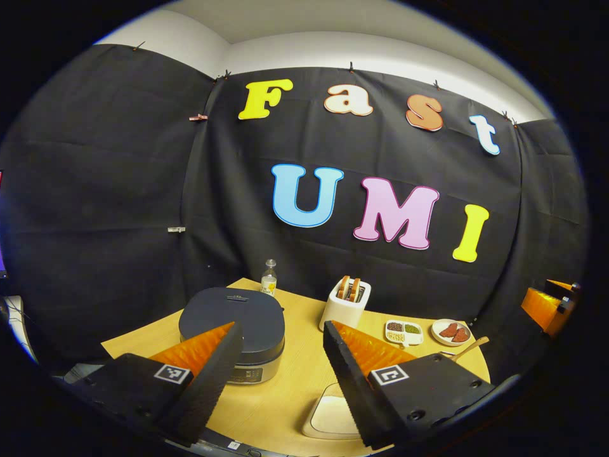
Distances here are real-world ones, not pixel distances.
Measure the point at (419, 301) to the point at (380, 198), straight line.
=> about 596 millimetres
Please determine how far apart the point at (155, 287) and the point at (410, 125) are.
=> about 1602 millimetres
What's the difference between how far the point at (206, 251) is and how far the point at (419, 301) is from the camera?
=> about 240 millimetres
